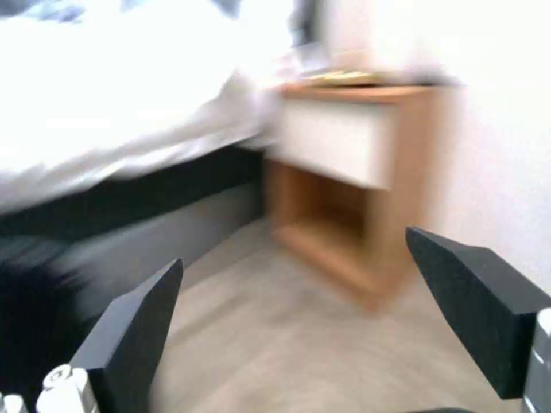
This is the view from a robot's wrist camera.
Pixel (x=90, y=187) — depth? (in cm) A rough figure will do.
64 cm
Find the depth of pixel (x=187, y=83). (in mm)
702 mm
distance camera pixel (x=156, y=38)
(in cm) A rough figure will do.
71 cm
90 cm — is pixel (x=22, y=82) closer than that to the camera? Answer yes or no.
yes
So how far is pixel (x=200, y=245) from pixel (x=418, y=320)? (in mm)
690 mm
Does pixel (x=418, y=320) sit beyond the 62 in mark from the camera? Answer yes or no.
no
